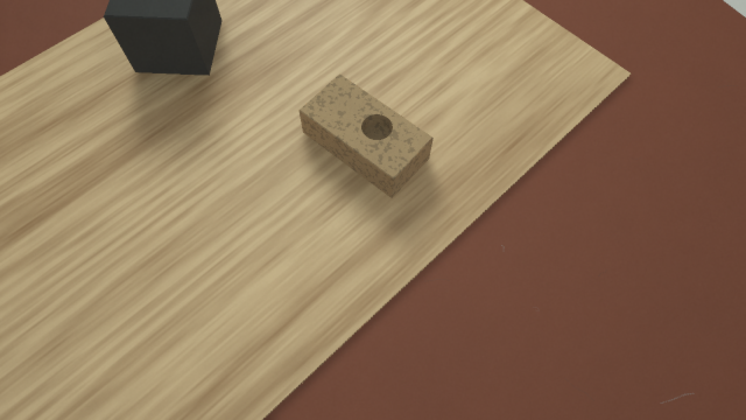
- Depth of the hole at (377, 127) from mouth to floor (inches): 0.4 in
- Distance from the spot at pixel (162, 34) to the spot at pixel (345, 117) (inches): 4.7 in
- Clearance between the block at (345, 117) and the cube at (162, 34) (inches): 3.0 in
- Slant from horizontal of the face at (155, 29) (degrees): 90°
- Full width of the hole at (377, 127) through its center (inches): 0.7 in
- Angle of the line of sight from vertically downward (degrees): 26°
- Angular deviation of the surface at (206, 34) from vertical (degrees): 0°
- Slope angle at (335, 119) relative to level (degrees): 0°
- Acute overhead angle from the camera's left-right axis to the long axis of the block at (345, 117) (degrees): 40°
